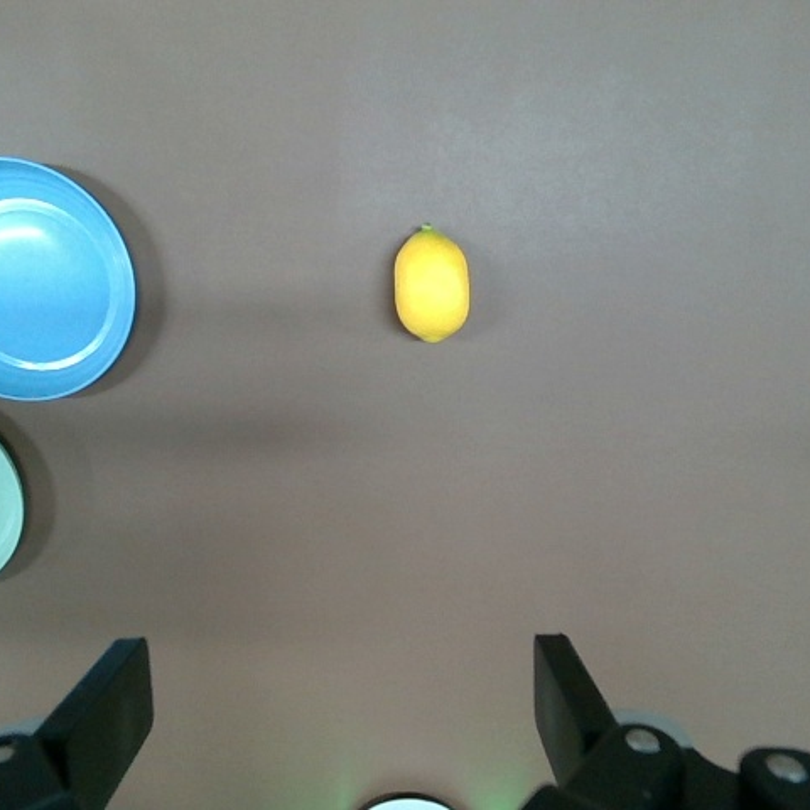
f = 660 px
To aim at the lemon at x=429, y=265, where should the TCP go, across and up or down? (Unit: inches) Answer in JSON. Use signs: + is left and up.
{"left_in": -1.8, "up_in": 5.0}
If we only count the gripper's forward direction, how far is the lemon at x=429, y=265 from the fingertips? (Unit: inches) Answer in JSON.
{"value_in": 13.6}
